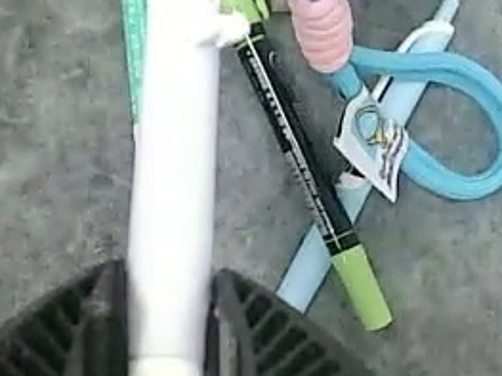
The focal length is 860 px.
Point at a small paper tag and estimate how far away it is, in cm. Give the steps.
Location: (371, 138)
Endpoints: (344, 111), (400, 170)
Size in pixels = √((400 - 344)² + (170 - 111)²) = 81 px
True size ≈ 2.7 cm
Depth = focal length × true size / size in pixels = 860 × 2.7 / 81 = 28.7 cm
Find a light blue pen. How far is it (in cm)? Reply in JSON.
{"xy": [399, 98], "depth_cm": 28.1}
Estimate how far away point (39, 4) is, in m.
0.26
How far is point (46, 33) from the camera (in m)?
0.26
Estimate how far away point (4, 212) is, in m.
0.25
